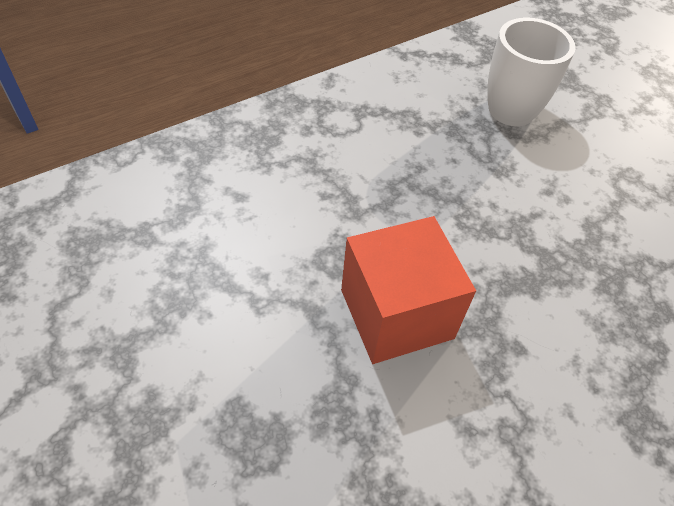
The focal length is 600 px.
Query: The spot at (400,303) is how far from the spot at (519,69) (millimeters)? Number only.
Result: 195
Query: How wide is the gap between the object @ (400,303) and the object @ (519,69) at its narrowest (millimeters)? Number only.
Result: 138
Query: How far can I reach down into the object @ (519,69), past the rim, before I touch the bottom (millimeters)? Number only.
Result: 53
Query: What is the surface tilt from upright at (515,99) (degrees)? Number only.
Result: 7
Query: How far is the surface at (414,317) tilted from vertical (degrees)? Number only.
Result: 0
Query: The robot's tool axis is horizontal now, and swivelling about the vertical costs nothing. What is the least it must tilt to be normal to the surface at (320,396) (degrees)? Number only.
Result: 90
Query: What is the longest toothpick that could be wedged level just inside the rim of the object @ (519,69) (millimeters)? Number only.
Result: 42
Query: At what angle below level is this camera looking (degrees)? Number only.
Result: 54
